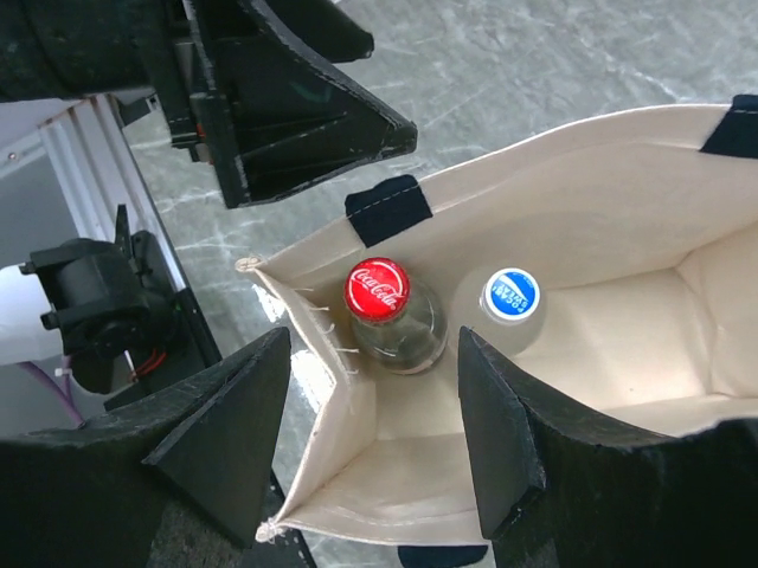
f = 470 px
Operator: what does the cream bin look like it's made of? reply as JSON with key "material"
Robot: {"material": "fabric, probably canvas"}
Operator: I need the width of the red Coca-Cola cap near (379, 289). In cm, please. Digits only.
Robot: 2.6
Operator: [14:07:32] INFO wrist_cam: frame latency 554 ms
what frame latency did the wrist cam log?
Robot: 554 ms
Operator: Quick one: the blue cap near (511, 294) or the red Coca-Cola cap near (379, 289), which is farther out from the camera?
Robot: blue cap
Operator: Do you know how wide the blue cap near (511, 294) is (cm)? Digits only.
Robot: 3.1
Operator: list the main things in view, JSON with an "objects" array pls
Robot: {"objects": ["cream fabric bin", "clear bottle with red cap", "bottle with blue and white cap", "black gripper fingers", "another black gripper-like part", "grey marbled surface"]}
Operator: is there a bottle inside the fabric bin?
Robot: Yes, there is.
